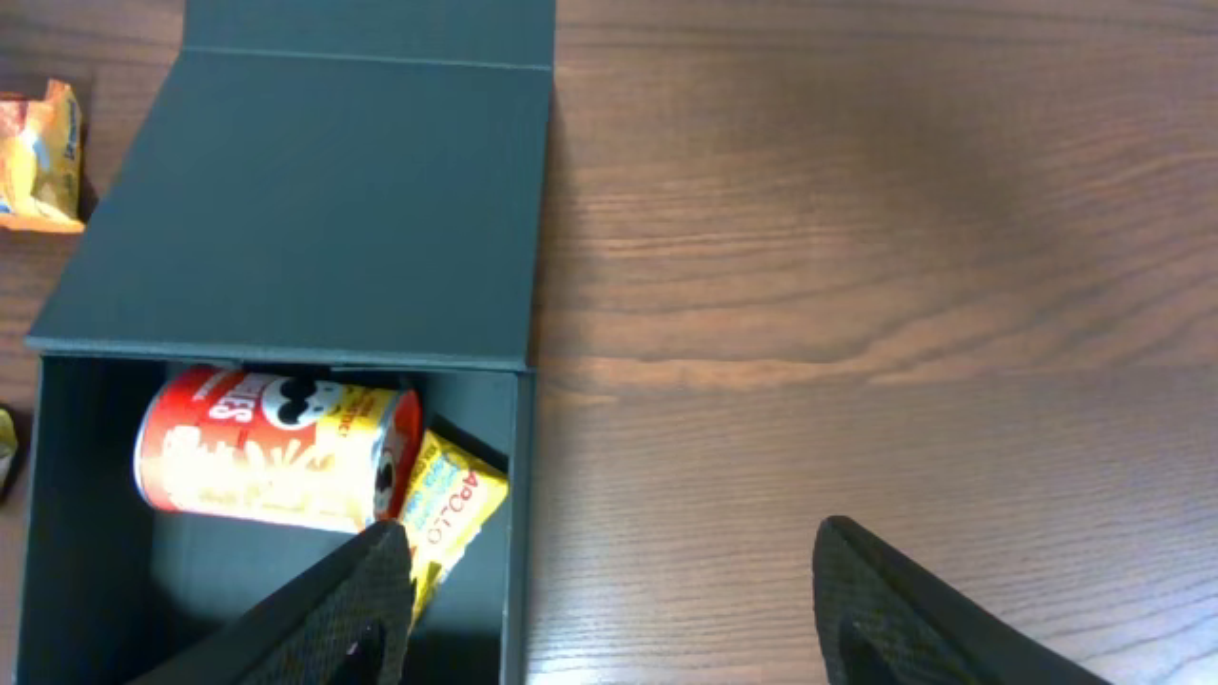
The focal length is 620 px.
the red can width (real):
63 mm.
the yellow snack packet depth (from camera):
305 mm.
